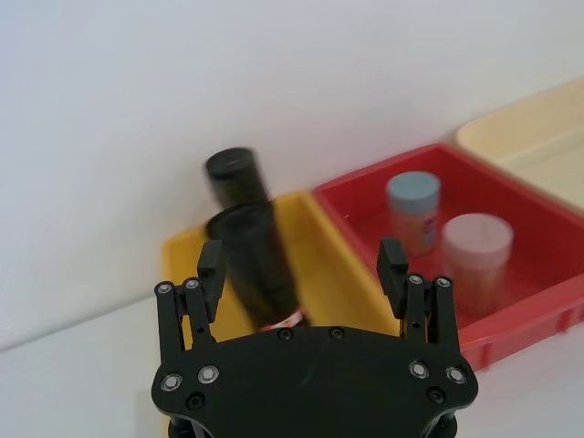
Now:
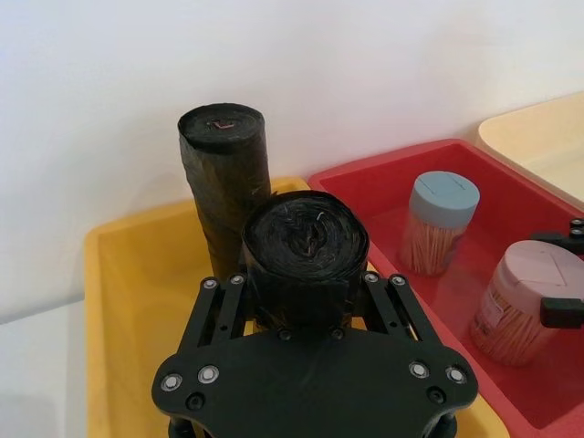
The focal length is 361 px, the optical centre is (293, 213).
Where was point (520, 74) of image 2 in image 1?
[501, 78]
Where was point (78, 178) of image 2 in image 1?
[155, 207]
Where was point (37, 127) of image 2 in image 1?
[130, 178]
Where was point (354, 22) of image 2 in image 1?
[331, 72]
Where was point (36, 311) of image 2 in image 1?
[137, 299]
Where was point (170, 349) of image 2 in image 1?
[221, 317]
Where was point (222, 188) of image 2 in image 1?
[234, 200]
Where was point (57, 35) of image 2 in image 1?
[138, 122]
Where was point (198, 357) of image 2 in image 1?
on the gripper
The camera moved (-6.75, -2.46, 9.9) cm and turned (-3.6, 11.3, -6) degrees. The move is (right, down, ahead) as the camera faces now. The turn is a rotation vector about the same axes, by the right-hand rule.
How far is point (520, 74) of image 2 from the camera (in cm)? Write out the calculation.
In image 1: (501, 78)
Lens distortion: small
With the camera's turn undone = (501, 78) rotated by (3.6, -11.3, 6) degrees = (431, 83)
Disparity in x = 431 - 520 = -89 px
Pixels from centre = 431 - 293 = 138 px
Depth = (focal length * move right - pixels from centre * move ahead) / disparity = (361 * (-6.75) - 138 * 9.9) / (-89) = (-2436.75 - 1366.2) / (-89) = -3802.95 / (-89) = 42.7 cm
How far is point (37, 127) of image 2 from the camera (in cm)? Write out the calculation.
In image 1: (130, 178)
Lens distortion: small
With the camera's turn undone = (130, 178) rotated by (3.6, -11.3, 6) degrees = (39, 126)
Disparity in x = 39 - 37 = 2 px, too small to triangulate
Depth by eye ≈ 22.5 cm
